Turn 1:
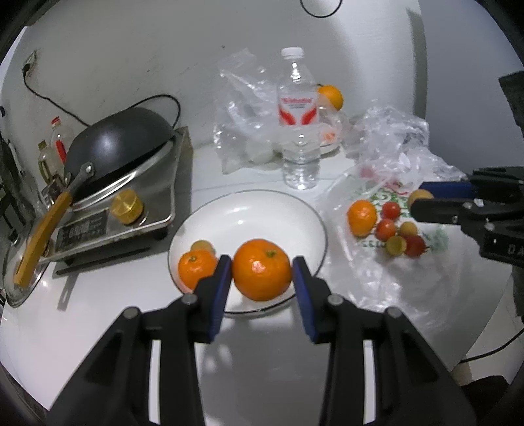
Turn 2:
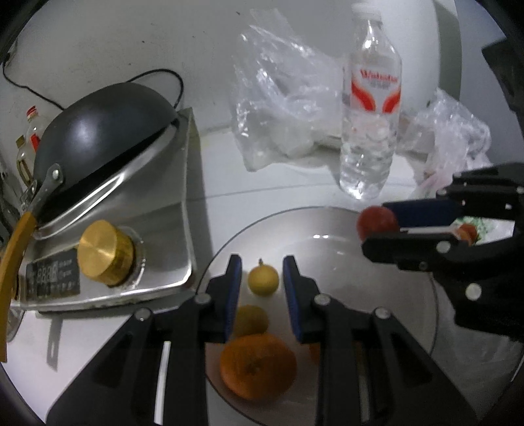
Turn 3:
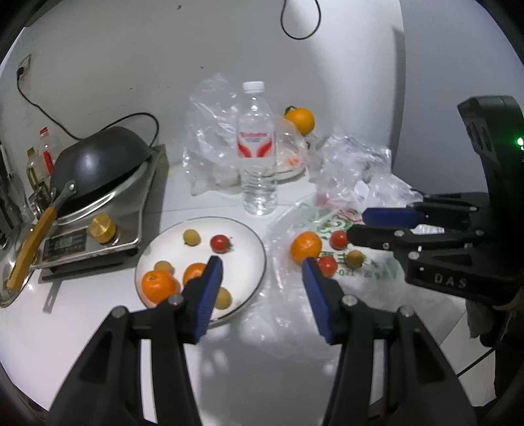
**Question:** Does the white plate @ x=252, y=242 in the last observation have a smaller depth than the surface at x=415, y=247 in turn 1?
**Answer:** No

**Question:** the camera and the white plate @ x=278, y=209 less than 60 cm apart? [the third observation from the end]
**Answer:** Yes

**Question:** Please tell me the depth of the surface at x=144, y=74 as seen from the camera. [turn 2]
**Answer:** 32.5 cm

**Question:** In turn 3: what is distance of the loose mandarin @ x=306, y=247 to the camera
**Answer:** 24.5 cm

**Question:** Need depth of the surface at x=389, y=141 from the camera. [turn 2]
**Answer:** 17.4 cm

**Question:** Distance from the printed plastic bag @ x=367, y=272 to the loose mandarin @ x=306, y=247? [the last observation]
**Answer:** 10.1 cm

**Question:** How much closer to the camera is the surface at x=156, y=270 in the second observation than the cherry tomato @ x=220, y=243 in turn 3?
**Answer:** 16.4 cm

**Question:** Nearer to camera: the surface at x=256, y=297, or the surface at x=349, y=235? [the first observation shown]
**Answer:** The surface at x=256, y=297

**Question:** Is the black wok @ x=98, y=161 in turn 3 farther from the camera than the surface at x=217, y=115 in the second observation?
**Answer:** No

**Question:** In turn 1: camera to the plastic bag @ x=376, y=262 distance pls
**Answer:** 19.8 cm

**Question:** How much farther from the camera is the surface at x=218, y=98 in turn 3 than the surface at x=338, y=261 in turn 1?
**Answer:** 18.8 cm

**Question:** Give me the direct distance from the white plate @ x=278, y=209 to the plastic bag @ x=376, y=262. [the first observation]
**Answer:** 14.2 cm

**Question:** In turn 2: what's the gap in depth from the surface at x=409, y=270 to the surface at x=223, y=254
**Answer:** 7.9 cm

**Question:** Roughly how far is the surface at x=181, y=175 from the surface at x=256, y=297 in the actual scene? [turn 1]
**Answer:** 39.6 cm

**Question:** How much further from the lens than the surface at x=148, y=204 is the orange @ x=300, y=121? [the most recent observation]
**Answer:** 12.4 cm

